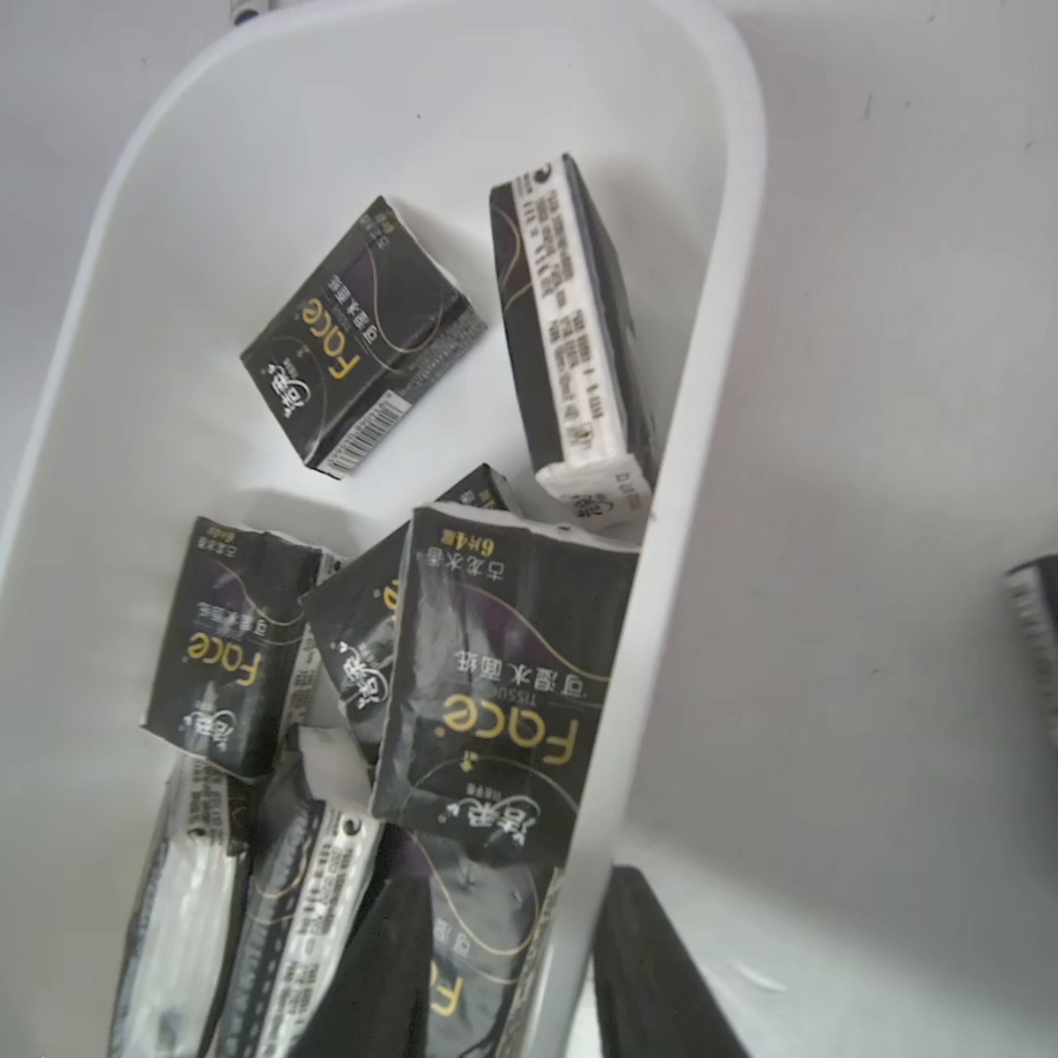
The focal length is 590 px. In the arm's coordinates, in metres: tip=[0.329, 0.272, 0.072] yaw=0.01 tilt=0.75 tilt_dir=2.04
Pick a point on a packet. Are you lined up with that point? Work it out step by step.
Packet: at (516, 592)
Spot straight below the gripper: (510, 867)
Error right in the image ≈ 0.002 m
Error up in the image ≈ 0.045 m
Image right, in the arm's axes = (cos(yaw), sin(yaw)) = (cos(0.01), sin(0.01)) = (1.000, 0.010)
Image up, in the arm's axes = (-sin(yaw), cos(yaw)) = (-0.010, 1.000)
Move = error right × image right + error up × image up = 0.002 × (1.000, 0.010) + 0.045 × (-0.010, 1.000) = (0.002, 0.045) m
Target = tip + move = (0.329, 0.272) + (0.002, 0.045) = (0.331, 0.317) m
Length of the move = √(0.002² + 0.045²) = 0.045 m
Lined up (within 0.02 m)? 0.045 ≥ 0.02, so no
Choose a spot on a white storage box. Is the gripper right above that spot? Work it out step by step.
White storage box: at (339, 104)
Spot straight below the gripper: (510, 867)
Error right in the image ≈ -0.042 m
Error up in the image ≈ 0.161 m
Image right, in the arm's axes = (cos(yaw), sin(yaw)) = (cos(0.01), sin(0.01)) = (1.000, 0.010)
Image up, in the arm's axes = (-sin(yaw), cos(yaw)) = (-0.010, 1.000)
Move = error right × image right + error up × image up = -0.042 × (1.000, 0.010) + 0.161 × (-0.010, 1.000) = (-0.044, 0.161) m
Target = tip + move = (0.329, 0.272) + (-0.044, 0.161) = (0.285, 0.433) m
Length of the move = √((-0.044)² + 0.161²) = 0.167 m
Lined up (within 0.02 m)? 0.167 ≥ 0.02, so no
